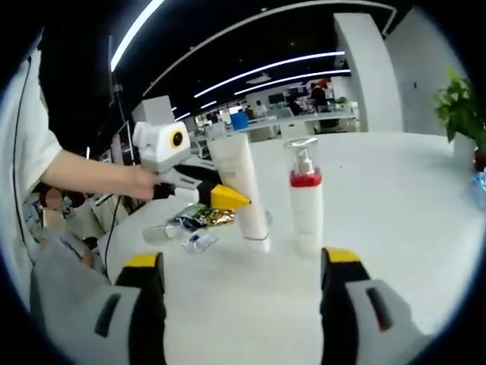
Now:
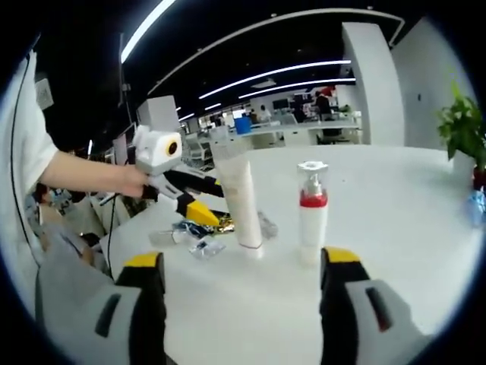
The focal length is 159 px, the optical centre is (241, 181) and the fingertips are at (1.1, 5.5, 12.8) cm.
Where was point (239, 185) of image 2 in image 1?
[237, 168]
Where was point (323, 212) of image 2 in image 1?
[317, 192]
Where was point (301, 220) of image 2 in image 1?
[293, 202]
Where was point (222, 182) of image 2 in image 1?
[219, 166]
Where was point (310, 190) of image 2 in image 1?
[301, 168]
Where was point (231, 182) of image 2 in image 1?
[228, 164]
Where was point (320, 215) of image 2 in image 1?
[314, 196]
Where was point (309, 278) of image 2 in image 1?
[307, 268]
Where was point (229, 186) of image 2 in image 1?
[226, 170]
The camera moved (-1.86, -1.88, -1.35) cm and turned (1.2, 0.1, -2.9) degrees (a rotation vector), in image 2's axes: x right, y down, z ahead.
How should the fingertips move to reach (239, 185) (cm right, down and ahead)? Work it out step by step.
Match in image 1: (237, 168)
Lens distortion: small
Corrected for the turn = (237, 168) rotated by (-1.2, -0.1, 2.9) degrees = (237, 171)
Disparity in y = 171 − 185 = -14 px
Pixels from centre = 171 − 181 = -10 px
Depth = (focal length × move down − pixels from centre × move ahead) ÷ disparity = (159 × (-1.88) − (-10) × (-1.35)) ÷ (-14) = (-298.92 − 13.5) ÷ (-14) = -312.42 ÷ (-14) = 22.3 cm
Right of the camera = (x − centre x) × depth ÷ focal length = (239 − 241) × 22.3 ÷ 159 = -0.3 cm
Down from the camera = (y − centre y) × depth ÷ focal length = (185 − 181) × 22.3 ÷ 159 = 0.6 cm
Offset = (right, down, depth) − fingertips = (-0.3, 0.6, 22.3) − (1.1, 5.5, 12.8) = (-1.4, -4.9, 9.5) cm
Is that point where the fingertips would close? no
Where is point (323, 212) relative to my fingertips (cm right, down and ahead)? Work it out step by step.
Match in image 1: (317, 192)
Lens distortion: too large to triangulate
Depth ≈ 18.0 cm
Right of the camera ≈ 10.4 cm
Down from the camera ≈ 4.0 cm
Offset = (right, down, depth) − fingertips = (10.4, 4.0, 18.0) − (1.1, 5.5, 12.8) = (9.3, -1.5, 5.2) cm
Is that point where the fingertips would close? no
